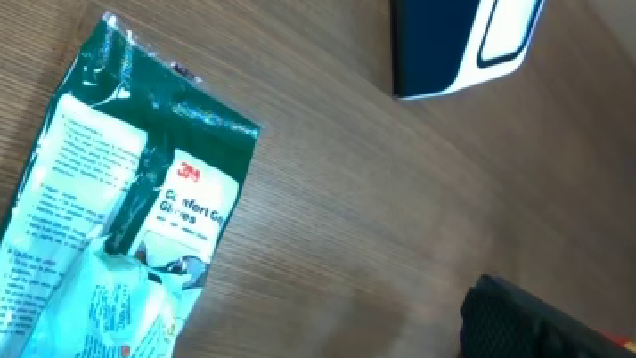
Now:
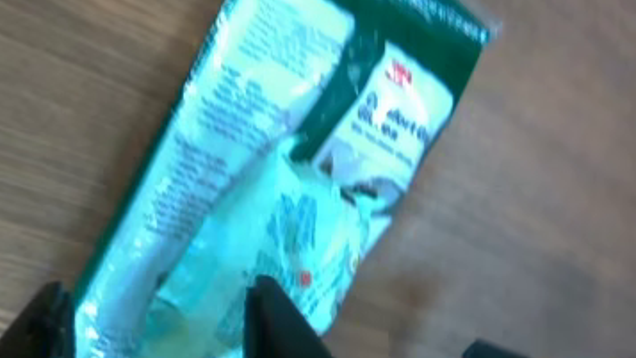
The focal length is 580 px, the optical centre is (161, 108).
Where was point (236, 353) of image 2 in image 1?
out of view
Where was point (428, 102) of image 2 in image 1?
[217, 190]
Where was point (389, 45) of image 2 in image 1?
[177, 151]
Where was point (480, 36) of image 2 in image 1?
[252, 133]
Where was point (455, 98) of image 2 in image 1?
[239, 184]
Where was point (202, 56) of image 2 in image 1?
[24, 178]
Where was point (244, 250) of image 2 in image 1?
[74, 335]
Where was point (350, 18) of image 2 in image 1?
[143, 133]
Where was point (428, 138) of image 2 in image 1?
[222, 218]
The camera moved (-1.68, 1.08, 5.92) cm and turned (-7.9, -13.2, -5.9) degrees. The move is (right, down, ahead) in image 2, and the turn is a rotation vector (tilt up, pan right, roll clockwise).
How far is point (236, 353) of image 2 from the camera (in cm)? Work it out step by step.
Same point in image 1: out of view, so can't triangulate
Depth by eye ~ 21.0 cm
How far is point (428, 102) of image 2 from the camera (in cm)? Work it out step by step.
Same point in image 1: (217, 190)
Lens distortion: small
With the camera's turn undone = (217, 190) rotated by (7.9, 13.2, 5.9) degrees = (351, 124)
Disparity in x = 351 - 428 = -77 px
Pixels from centre = 351 - 161 = 190 px
Depth = (focal length * move right - pixels from centre * move ahead) / disparity = (580 * (-1.68) - 190 * 5.92) / (-77) = (-974.4 - 1124.8) / (-77) = -2099.2 / (-77) = 27.3 cm
